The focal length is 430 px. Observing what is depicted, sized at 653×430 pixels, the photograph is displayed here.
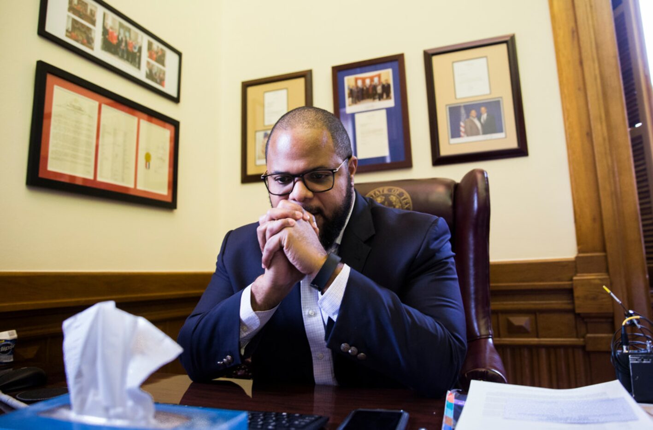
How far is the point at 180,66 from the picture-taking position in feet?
7.83

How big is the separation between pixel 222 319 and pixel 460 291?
83 centimetres

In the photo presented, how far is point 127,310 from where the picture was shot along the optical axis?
1.84 m

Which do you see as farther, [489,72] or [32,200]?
[489,72]

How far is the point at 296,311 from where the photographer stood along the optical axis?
1259 mm

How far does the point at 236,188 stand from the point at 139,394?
2.32 m

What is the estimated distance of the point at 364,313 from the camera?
0.97 meters

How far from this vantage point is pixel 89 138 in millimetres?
1768

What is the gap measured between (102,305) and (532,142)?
2.17m

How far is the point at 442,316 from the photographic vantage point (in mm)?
1133

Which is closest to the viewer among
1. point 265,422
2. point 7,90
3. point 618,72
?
point 265,422

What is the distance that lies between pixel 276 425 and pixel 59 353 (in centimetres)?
134

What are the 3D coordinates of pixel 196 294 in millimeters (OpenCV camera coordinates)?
(-690, 423, 2273)

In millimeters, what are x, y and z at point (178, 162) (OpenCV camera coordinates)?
(-805, -284, 2330)

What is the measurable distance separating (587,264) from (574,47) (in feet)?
3.48

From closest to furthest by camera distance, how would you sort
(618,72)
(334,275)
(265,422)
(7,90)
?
1. (265,422)
2. (334,275)
3. (7,90)
4. (618,72)

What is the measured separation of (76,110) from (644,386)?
2071 millimetres

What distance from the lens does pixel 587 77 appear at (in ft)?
6.80

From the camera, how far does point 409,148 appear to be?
234 cm

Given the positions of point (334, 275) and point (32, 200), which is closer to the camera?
point (334, 275)

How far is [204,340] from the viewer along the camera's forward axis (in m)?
1.12

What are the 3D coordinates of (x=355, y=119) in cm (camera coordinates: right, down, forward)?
(17, -55, 246)

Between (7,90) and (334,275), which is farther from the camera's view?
(7,90)
